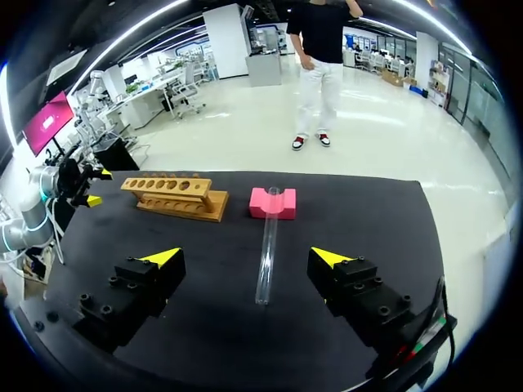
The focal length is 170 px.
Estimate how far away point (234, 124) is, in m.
2.214
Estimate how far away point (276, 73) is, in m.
3.023
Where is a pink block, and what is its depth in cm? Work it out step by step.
Position in the image: (283, 206)
Endpoints: (249, 203), (295, 204)
Span in pixels = sqrt((295 - 249)^2 + (204 - 203)^2) = 46 px
True span ≈ 7.8 cm
Depth = focal length * true span / span in pixels = 170 * 7.8 / 46 = 28.8 cm
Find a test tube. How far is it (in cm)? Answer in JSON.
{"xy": [271, 220], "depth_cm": 30.5}
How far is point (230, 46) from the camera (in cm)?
347.1
